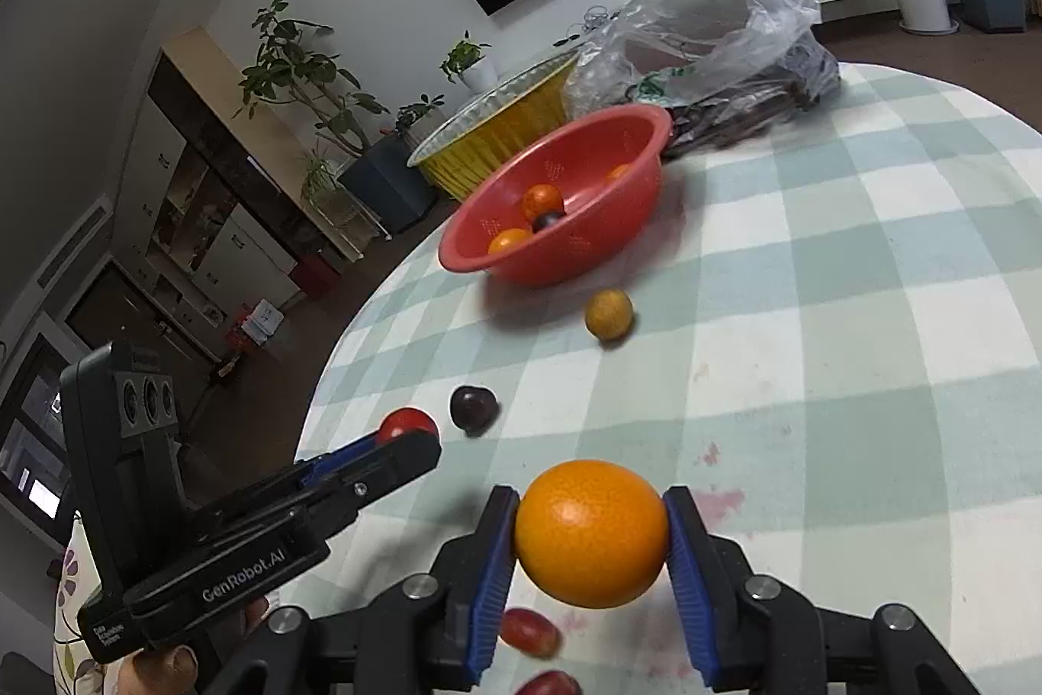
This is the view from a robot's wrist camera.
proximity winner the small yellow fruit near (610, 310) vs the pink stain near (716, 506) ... The pink stain
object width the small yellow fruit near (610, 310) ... 2.5 cm
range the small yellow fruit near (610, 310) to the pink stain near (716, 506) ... 11.8 cm
